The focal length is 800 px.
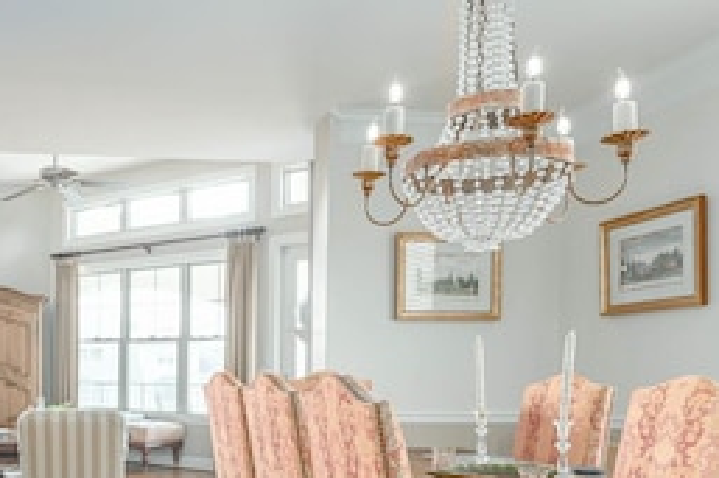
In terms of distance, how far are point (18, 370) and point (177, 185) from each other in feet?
8.63

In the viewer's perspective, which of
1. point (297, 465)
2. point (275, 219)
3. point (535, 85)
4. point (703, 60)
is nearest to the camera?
point (297, 465)

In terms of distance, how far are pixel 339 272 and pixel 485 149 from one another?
2.30m

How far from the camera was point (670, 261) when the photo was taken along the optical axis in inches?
173

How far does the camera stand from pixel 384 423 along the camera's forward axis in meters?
1.45

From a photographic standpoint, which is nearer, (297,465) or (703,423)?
(297,465)

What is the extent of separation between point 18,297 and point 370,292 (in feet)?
16.6

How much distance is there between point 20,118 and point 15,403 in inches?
181

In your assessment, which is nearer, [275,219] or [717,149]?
[717,149]

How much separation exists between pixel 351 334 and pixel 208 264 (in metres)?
3.60

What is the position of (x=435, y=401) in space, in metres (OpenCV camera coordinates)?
(0.41, 0.95, 4.76)

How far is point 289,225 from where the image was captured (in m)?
7.61

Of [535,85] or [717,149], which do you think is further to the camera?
[717,149]

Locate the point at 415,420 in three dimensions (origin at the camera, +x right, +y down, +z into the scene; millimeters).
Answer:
(302, 1052, 4698)

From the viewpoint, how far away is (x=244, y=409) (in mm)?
2509

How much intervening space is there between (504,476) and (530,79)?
112 cm

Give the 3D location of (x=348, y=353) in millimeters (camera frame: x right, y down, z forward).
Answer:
(-79, 664, 4666)

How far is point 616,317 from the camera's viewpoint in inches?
185

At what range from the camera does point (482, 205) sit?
8.83 feet

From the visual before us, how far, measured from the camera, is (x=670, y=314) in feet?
14.4

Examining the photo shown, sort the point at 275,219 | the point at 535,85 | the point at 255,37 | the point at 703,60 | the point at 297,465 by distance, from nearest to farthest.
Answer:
the point at 297,465
the point at 535,85
the point at 255,37
the point at 703,60
the point at 275,219

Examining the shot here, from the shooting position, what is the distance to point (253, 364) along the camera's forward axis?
7427 mm

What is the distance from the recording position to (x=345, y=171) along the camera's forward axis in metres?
4.68
